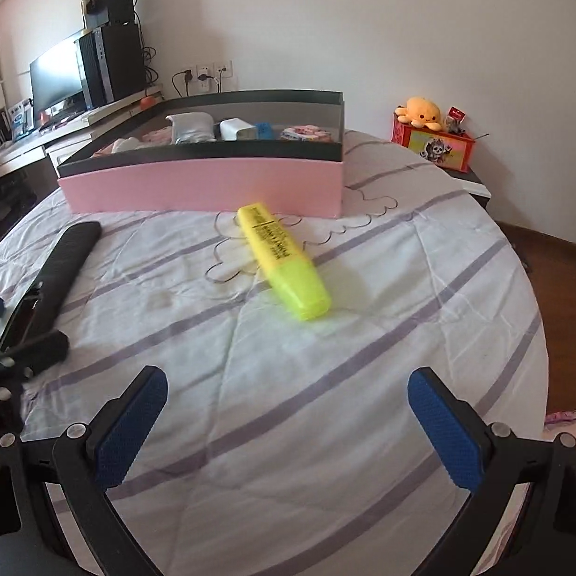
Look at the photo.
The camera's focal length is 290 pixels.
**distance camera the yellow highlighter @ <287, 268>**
I'd estimate 0.153 m.

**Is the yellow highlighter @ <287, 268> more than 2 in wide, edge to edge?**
No

